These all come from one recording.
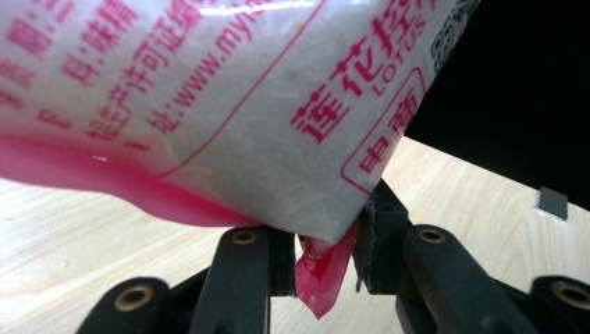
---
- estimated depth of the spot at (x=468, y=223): 22.5 centimeters.
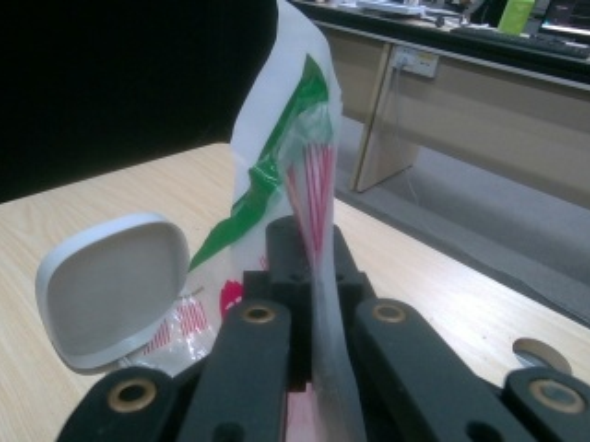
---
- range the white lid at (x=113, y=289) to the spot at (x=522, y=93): 162.3 centimeters.
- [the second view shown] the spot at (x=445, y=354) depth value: 6.2 centimeters.
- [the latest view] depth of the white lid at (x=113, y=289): 18.7 centimeters.
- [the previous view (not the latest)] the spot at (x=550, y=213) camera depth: 25.1 centimeters.
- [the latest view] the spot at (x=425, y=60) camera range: 158.5 centimeters.
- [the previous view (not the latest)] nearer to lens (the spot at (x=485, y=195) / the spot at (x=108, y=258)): The spot at (x=108, y=258).
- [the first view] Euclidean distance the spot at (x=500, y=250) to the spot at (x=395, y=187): 8.3 centimeters.
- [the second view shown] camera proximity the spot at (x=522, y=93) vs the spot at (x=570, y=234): The spot at (x=522, y=93).
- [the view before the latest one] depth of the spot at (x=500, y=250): 20.6 centimeters.
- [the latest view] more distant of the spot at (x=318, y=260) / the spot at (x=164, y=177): The spot at (x=164, y=177).
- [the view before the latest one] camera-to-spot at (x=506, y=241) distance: 21.4 centimeters.
